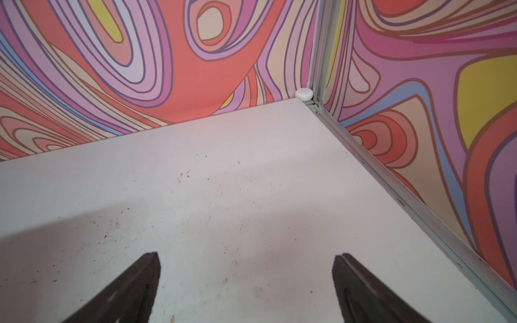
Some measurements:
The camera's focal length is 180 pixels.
### whats the distance gripper tips -> the metal rail near (419, 204)
31.4cm.

